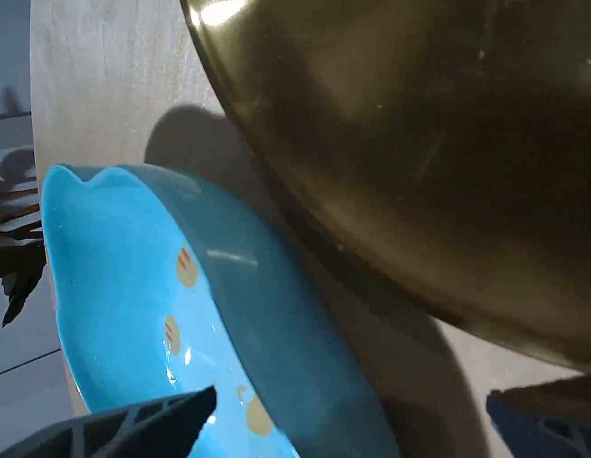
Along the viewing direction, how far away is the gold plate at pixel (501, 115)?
Roughly 83 mm
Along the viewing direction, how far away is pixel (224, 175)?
Roughly 170 mm
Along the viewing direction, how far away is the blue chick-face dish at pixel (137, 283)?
Roughly 224 mm
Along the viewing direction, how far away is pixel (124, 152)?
Roughly 230 mm
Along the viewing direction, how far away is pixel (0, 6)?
Roughly 1198 mm
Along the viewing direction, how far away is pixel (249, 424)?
Roughly 208 mm
